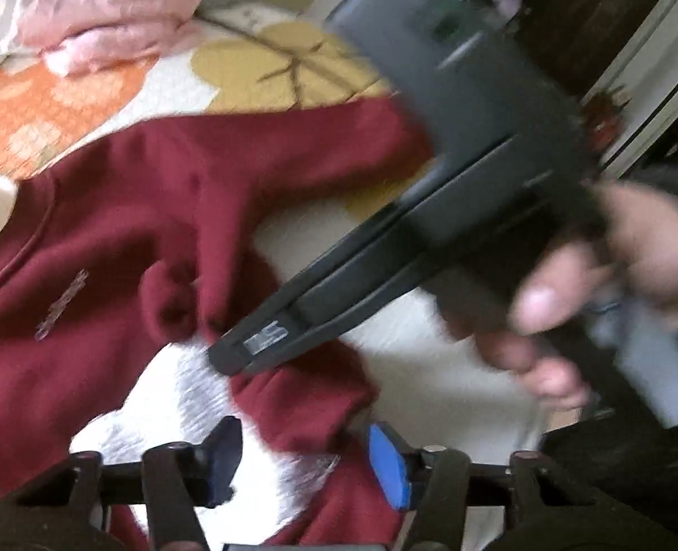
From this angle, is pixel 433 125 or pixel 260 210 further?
pixel 260 210

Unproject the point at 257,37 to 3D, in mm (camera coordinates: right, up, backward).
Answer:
(-92, 289, -445)

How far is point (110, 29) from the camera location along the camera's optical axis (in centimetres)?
33.8

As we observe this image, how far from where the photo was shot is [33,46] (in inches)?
12.83

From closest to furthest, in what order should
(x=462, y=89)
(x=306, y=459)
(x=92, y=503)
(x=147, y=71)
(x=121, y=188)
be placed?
1. (x=92, y=503)
2. (x=462, y=89)
3. (x=306, y=459)
4. (x=121, y=188)
5. (x=147, y=71)

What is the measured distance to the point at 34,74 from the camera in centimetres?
32.7

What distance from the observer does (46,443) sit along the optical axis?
17.0cm

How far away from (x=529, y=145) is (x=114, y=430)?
0.723ft

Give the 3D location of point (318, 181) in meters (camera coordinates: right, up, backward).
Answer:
(-0.015, 0.072, -0.318)

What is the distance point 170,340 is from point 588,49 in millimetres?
3072

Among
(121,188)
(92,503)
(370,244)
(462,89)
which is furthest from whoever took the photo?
(121,188)

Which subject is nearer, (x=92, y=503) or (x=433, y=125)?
(x=92, y=503)

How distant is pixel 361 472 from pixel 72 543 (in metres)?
0.184

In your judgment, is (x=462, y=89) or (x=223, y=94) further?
(x=223, y=94)

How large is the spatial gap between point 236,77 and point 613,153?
264.2 cm

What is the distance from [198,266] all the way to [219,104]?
0.196 metres

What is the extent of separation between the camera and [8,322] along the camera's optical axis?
7.30 inches

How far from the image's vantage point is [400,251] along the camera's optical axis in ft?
0.356

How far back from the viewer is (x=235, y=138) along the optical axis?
29.1cm

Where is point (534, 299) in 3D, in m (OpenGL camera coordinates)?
(0.055, -0.005, -0.111)

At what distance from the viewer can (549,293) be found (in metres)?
0.108

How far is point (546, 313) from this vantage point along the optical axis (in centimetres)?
10.9

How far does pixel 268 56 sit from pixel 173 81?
4.70 inches
